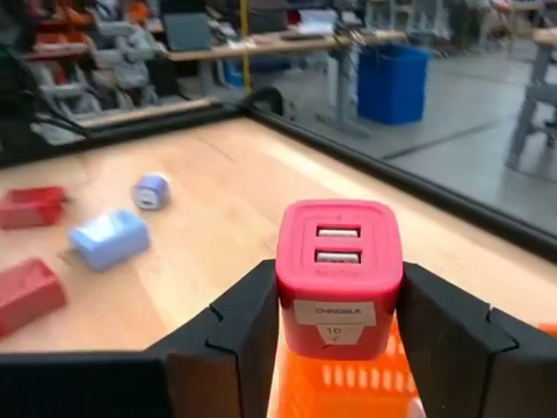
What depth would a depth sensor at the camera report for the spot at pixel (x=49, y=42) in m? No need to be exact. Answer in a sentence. The camera is separated from the spot at pixel (x=49, y=42) by 1.9m.
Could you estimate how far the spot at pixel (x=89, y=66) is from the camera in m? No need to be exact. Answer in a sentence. From the viewpoint of this photo, the spot at pixel (x=89, y=66) is 2.1m away.
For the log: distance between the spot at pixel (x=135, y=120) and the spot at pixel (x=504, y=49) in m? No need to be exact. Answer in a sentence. A straight line from the spot at pixel (x=135, y=120) to the spot at pixel (x=504, y=49) would be 5.4m long.
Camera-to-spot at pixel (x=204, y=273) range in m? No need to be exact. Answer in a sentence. The estimated depth of the spot at pixel (x=204, y=273) from the camera is 0.3m.
